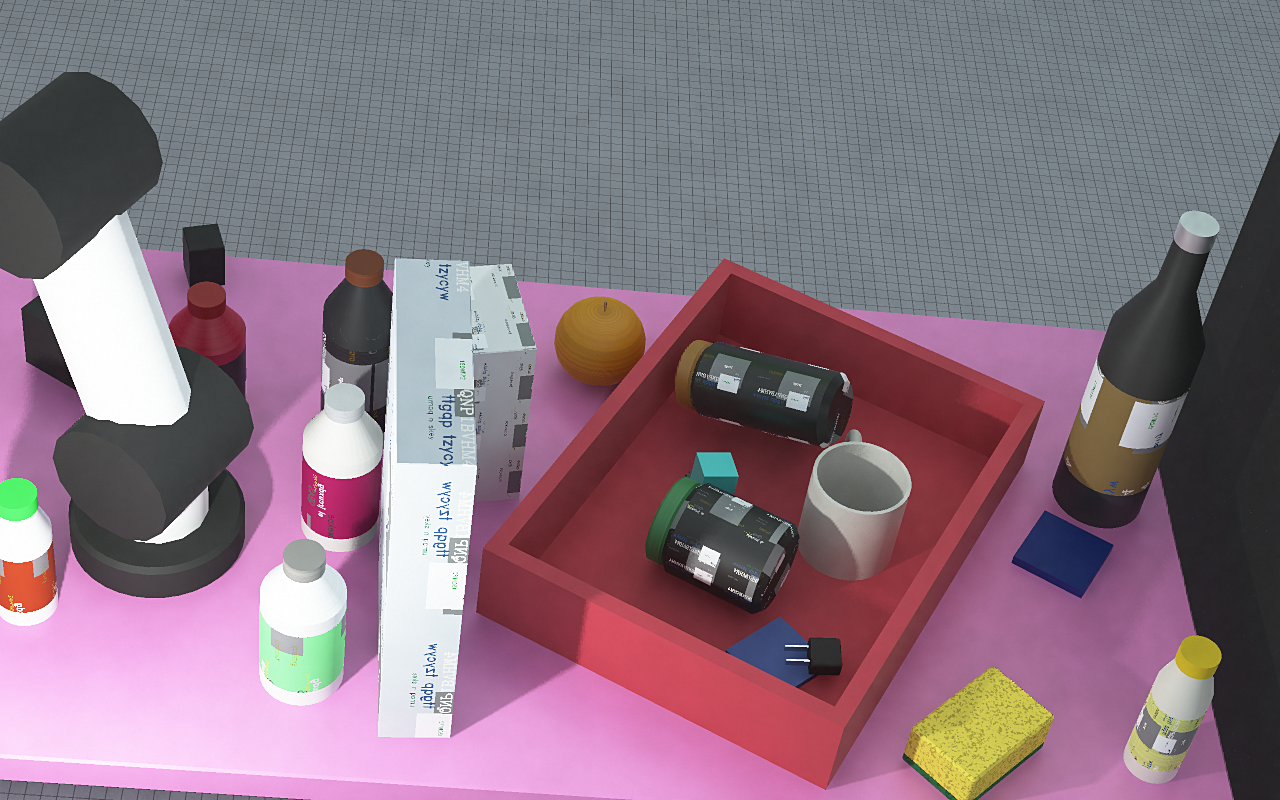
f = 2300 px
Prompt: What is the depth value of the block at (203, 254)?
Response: roughly 6.4 feet

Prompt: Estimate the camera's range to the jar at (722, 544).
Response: roughly 5.7 feet

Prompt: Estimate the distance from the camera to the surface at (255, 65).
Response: roughly 10.6 feet

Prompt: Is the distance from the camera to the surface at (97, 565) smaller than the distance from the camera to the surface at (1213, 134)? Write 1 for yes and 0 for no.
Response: 1

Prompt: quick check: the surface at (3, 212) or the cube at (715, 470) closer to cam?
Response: the surface at (3, 212)

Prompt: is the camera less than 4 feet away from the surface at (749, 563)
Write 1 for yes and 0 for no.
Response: 0

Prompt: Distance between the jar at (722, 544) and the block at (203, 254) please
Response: roughly 1.8 feet

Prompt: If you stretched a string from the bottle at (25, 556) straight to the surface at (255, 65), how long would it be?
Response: roughly 5.6 feet

